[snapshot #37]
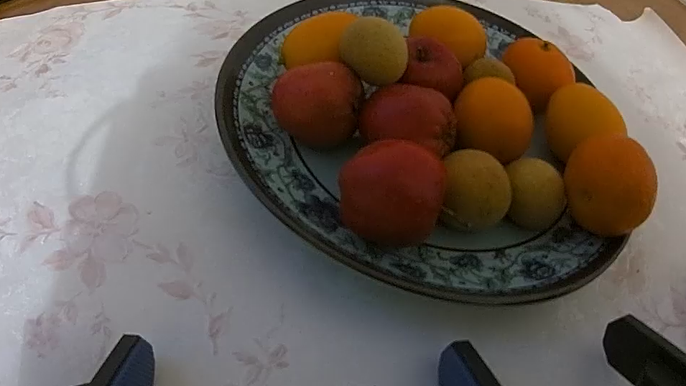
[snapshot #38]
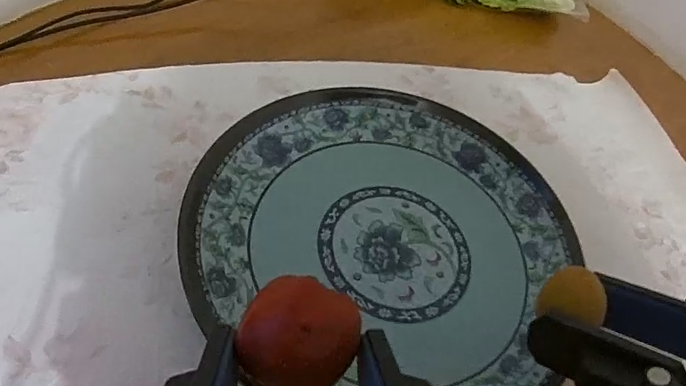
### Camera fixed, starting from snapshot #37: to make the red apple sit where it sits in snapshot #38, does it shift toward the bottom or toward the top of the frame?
toward the bottom

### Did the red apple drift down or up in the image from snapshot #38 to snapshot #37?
up

